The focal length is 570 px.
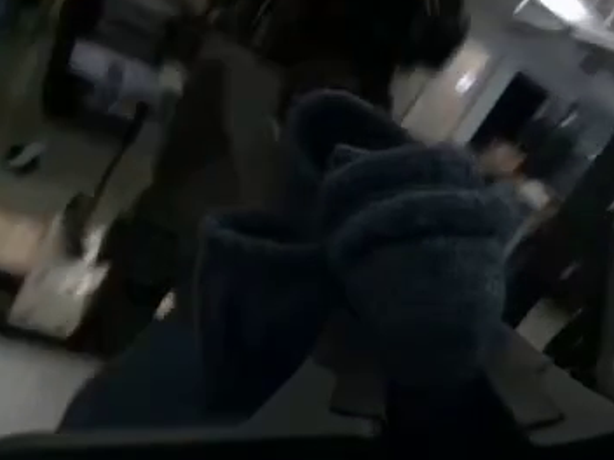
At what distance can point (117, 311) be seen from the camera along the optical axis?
518mm

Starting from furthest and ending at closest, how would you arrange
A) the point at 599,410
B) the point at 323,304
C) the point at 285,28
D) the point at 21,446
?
the point at 285,28
the point at 323,304
the point at 599,410
the point at 21,446

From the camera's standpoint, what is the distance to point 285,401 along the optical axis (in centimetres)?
6.6

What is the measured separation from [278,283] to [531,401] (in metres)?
0.062

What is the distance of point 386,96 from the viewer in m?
0.225

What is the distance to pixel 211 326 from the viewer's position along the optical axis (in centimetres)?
12.5

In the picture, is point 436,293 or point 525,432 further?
point 436,293

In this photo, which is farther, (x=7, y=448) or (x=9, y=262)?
(x=9, y=262)

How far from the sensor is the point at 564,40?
4.081 meters

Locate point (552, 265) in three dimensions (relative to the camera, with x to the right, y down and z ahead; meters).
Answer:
(0.256, 0.038, 0.564)

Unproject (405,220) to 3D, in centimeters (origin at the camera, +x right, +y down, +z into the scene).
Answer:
(1.5, -0.1, 8.6)

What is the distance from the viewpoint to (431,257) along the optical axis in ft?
0.276

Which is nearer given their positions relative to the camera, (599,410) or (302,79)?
(599,410)

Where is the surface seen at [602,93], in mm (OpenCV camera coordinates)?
(2174, -1010, 3899)

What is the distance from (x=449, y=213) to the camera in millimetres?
85

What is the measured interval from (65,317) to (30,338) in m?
0.031

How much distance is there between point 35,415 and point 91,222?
0.703 feet

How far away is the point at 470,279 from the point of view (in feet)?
0.269

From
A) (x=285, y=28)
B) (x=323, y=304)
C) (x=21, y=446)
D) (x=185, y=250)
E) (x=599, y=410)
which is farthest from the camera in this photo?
(x=185, y=250)

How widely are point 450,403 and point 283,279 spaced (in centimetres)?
4.8

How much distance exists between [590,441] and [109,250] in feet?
1.654

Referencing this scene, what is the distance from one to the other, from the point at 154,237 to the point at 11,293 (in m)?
0.143

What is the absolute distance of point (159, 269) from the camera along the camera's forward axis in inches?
20.07
